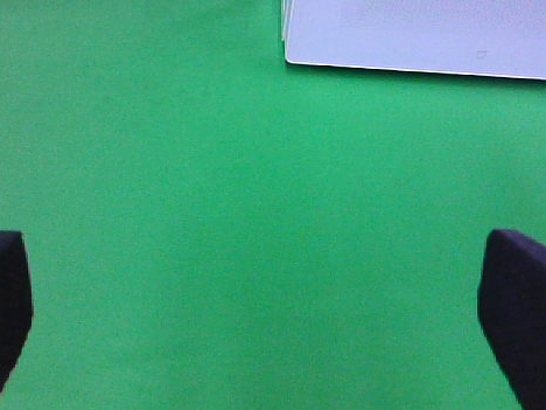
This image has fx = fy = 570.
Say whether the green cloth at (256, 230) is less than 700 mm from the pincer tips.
Yep.
